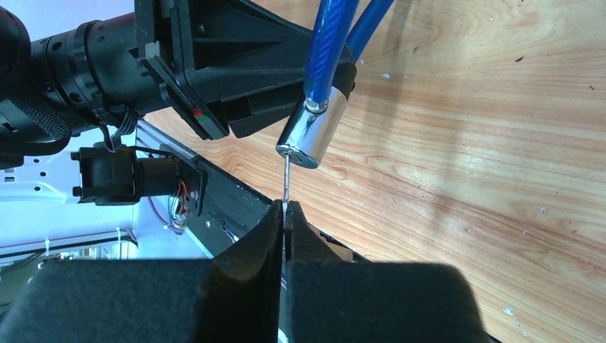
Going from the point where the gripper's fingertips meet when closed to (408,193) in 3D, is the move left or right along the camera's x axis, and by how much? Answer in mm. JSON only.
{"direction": "right", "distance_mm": 80}

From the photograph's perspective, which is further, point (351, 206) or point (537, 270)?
point (351, 206)

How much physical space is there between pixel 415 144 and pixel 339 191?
0.077 m

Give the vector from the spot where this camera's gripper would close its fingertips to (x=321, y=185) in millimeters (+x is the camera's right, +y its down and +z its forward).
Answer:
(25, -5, 125)

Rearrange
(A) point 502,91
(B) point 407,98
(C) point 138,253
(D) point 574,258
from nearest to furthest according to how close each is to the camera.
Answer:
1. (D) point 574,258
2. (A) point 502,91
3. (B) point 407,98
4. (C) point 138,253

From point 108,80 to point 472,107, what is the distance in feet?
0.680

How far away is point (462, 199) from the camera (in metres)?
0.184

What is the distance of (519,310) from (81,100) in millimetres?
269

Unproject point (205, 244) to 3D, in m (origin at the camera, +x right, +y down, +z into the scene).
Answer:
(-0.140, 0.111, 0.452)

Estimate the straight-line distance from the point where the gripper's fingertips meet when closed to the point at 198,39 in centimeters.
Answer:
9.4

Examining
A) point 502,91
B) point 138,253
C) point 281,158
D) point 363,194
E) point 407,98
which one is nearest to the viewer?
point 502,91

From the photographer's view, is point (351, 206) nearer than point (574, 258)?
No

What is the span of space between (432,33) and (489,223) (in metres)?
0.122

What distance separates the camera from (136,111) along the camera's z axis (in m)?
0.184

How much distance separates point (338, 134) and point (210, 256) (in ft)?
0.943

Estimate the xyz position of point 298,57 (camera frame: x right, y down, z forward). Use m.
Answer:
(-0.001, -0.057, 0.157)

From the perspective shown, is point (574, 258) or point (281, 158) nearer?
point (574, 258)

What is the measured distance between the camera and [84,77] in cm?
16.5

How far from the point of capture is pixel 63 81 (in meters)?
0.167

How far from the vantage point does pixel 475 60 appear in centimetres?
17.7

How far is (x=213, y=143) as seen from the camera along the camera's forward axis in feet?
1.421

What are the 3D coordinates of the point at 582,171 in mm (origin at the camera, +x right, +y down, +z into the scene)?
(133, 1, 143)

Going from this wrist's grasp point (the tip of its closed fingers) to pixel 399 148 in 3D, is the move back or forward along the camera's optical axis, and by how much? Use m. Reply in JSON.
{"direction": "forward", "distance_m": 0.066}

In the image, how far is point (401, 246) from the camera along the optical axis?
0.708ft

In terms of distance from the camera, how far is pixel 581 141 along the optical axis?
5.65 inches

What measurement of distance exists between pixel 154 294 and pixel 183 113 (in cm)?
14.9

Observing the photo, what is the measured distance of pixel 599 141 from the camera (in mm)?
139
